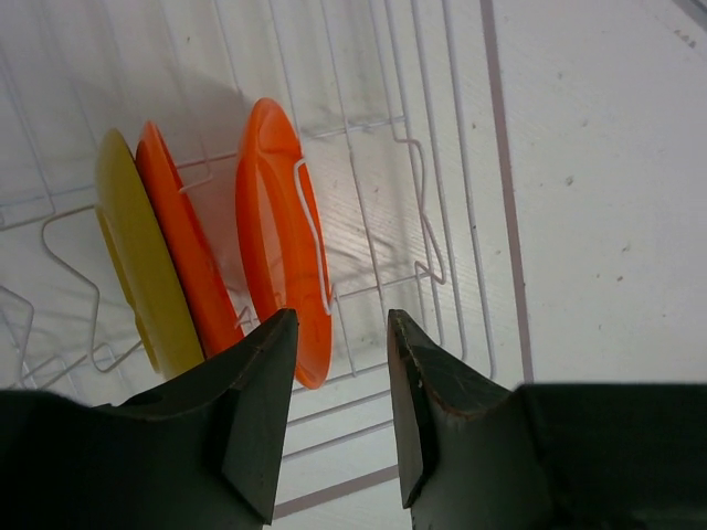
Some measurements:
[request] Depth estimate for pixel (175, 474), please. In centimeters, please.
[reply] Maybe 5.8 cm.
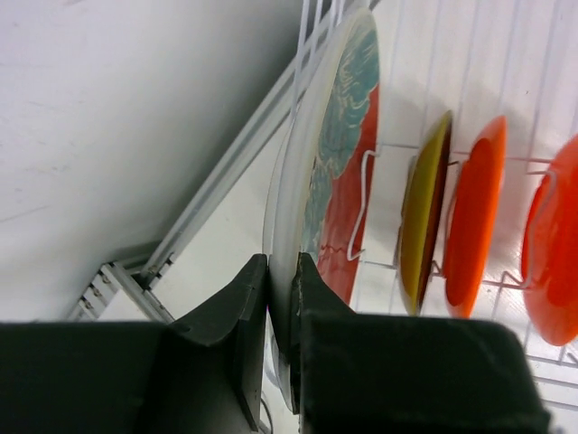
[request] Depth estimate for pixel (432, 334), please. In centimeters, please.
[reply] Maybe 3.4 cm.
